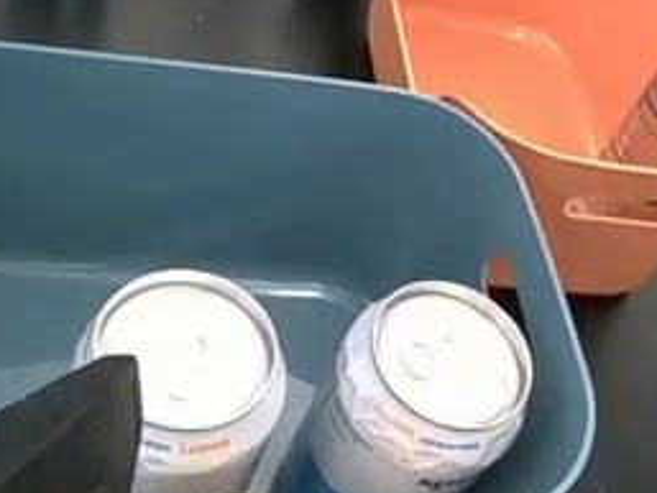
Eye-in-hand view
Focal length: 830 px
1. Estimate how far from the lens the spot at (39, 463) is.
77 mm
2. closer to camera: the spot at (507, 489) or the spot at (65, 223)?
the spot at (507, 489)
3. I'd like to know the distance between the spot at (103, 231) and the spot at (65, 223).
17 mm
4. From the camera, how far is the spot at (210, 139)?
350 mm
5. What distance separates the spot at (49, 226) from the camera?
370 mm
